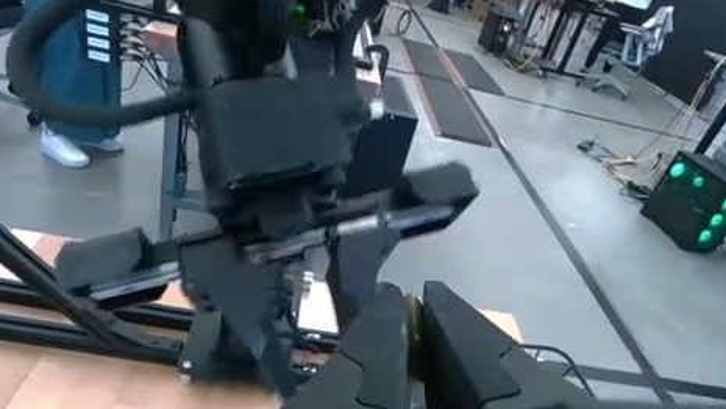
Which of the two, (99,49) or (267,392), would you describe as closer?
(267,392)

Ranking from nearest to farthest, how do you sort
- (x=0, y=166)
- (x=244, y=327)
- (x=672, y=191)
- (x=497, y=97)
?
(x=244, y=327)
(x=0, y=166)
(x=672, y=191)
(x=497, y=97)

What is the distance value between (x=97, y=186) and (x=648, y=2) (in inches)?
204.35

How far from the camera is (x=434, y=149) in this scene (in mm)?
3587

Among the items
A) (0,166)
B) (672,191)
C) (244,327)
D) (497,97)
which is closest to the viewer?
(244,327)

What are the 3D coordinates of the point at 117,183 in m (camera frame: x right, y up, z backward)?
(-1.105, 0.093, -2.263)

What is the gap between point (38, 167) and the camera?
2217mm

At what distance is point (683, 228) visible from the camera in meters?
3.279

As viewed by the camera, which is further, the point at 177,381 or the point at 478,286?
the point at 478,286

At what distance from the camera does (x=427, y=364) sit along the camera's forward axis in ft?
0.284

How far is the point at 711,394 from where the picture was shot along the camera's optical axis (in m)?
2.057

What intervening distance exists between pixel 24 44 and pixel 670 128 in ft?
18.636

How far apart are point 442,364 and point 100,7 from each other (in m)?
1.950

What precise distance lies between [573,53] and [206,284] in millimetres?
6637

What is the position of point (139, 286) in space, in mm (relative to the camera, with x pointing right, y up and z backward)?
(-93, -34, -208)

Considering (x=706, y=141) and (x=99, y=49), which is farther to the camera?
(x=706, y=141)

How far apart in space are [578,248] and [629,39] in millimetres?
3546

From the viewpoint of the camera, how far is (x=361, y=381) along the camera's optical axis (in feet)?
0.209

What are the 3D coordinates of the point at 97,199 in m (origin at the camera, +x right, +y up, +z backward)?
(-1.133, 0.021, -2.137)

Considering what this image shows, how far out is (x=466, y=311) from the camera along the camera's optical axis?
9.0cm

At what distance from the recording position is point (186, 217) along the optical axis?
2.159m

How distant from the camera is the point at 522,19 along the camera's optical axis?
6.125m

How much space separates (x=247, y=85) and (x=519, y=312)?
2.248 metres
